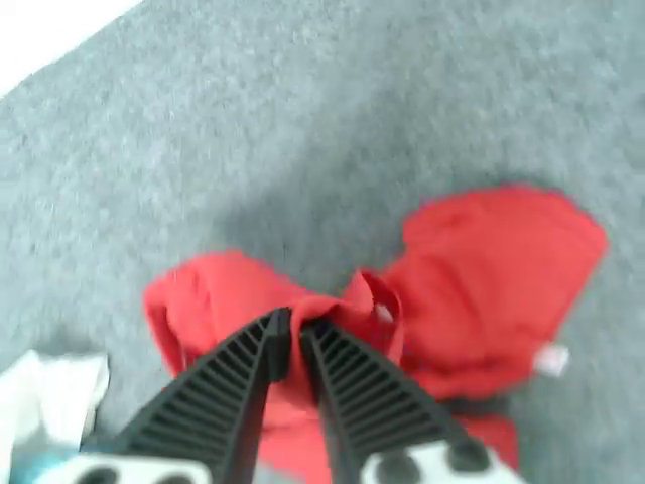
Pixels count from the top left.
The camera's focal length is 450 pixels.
Question: How far is the red shirt at 484,273 from me, looking through this camera? Answer in mm.
Answer: 245 mm.

Question: In this picture, how far from the camera is the spot at 413,284? Answer in mm.
Answer: 247 mm.

Question: Measure the straight-line distance from the spot at 24,323 to the spot at 319,44. Answer in mm.
Answer: 293 mm.

Question: Is the spot at 200,50 more than 200 mm from where the picture was taken? Reply YES or NO.
Answer: YES.

Question: What's the distance from my viewpoint to the spot at 460,41? Answer in mm.
Answer: 296 mm.

Question: Estimate how far from the lens the spot at 402,414 is. Answer in mm.
Answer: 88 mm.

Question: Give the depth of the spot at 24,323 relative to the camera. Answer in mm.
Answer: 336 mm.

Question: How far does the spot at 146,262 lie from the point of view of this shot? Answer in mm.
Answer: 322 mm.

